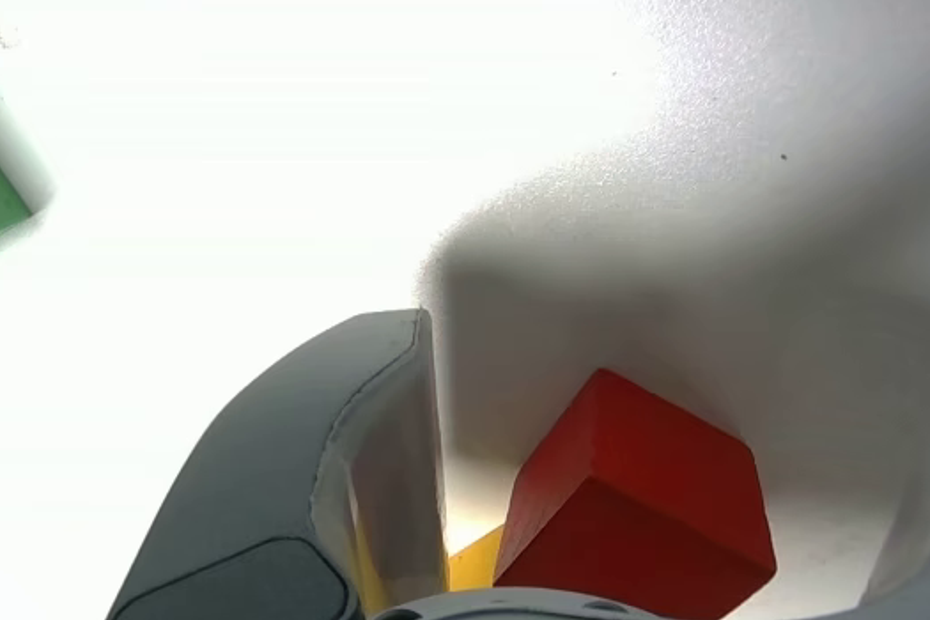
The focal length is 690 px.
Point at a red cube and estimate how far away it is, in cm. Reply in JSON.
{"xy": [635, 511], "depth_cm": 12.8}
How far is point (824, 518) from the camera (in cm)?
16.3
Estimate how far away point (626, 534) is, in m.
0.131
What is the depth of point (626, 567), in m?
0.136
